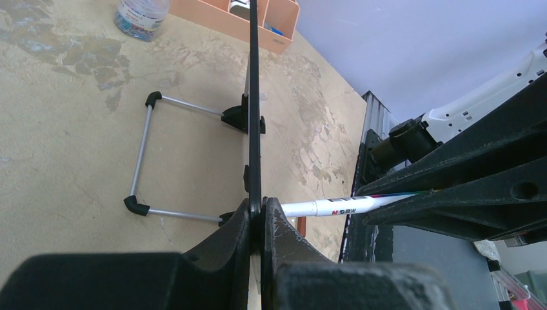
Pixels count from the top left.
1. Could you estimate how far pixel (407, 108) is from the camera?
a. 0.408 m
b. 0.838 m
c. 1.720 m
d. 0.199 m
b
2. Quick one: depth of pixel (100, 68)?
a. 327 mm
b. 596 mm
a
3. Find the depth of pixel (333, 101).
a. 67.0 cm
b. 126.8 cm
a
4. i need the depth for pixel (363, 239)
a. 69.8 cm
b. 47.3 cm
b
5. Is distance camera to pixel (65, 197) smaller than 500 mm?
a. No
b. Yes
b
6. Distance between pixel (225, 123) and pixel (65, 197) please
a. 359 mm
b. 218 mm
b
